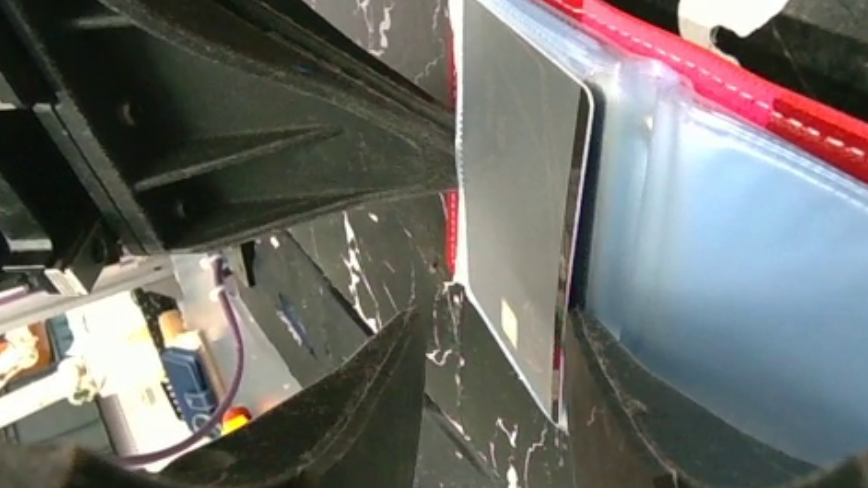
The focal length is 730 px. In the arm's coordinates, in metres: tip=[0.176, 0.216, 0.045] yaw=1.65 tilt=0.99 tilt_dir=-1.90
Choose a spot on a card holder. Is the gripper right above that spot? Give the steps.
Card holder: pixel (824, 315)
Spot straight below the gripper: (540, 305)
Error right in the picture: about 0.060 m
Error up in the picture: about 0.035 m
Picture right, in the arm's axes = (cos(yaw), sin(yaw)) = (cos(1.65), sin(1.65)) = (-0.079, 0.997)
Picture up, in the arm's axes = (-sin(yaw), cos(yaw)) = (-0.997, -0.079)
Move = error right * picture right + error up * picture up = 0.060 * (-0.079, 0.997) + 0.035 * (-0.997, -0.079) = (-0.040, 0.057) m
Goal = tip + move = (0.176, 0.216) + (-0.040, 0.057) = (0.136, 0.273) m
Length of the move = sqrt((-0.040)^2 + 0.057^2) = 0.070 m
Lined up (within 0.02 m)? 0.070 >= 0.02, so no
